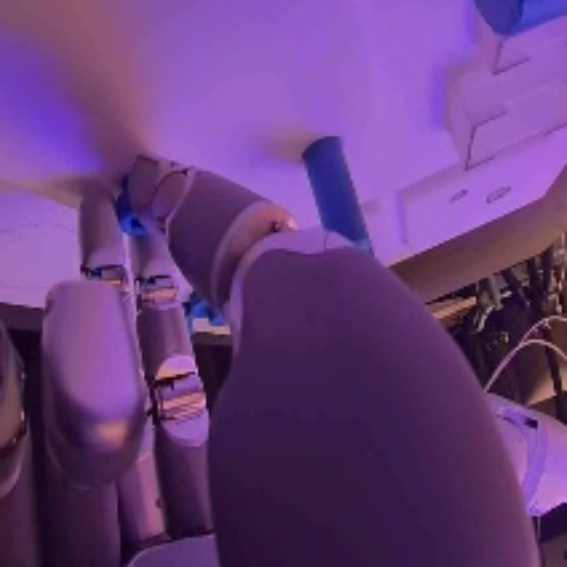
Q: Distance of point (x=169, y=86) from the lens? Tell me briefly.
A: Depth: 105mm.
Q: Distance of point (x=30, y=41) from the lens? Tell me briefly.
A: Depth: 71mm.
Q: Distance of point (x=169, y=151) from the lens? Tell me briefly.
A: Depth: 130mm.
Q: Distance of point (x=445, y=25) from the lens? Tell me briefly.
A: Depth: 114mm.
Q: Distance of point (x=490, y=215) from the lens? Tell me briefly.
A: Depth: 314mm.
